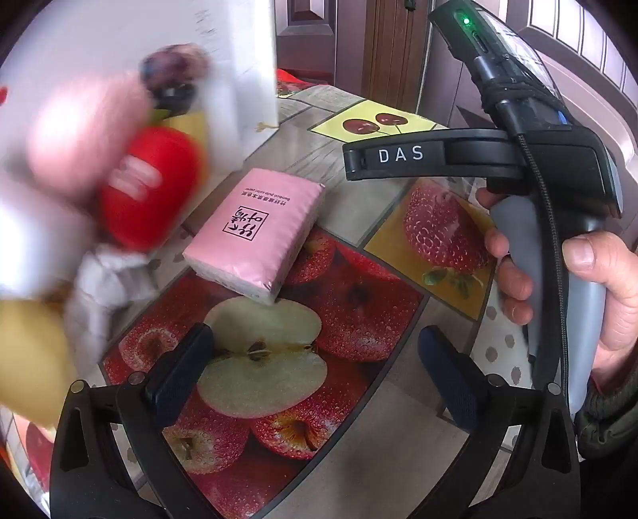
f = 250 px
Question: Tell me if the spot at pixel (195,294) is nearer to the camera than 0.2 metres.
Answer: Yes.

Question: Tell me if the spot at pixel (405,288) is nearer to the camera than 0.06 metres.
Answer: No.

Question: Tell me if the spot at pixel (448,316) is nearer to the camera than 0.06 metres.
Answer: No.

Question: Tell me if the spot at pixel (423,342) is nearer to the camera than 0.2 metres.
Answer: Yes.

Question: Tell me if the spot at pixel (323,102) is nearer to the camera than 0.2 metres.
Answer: No.

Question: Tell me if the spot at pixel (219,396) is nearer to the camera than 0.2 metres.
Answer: Yes.

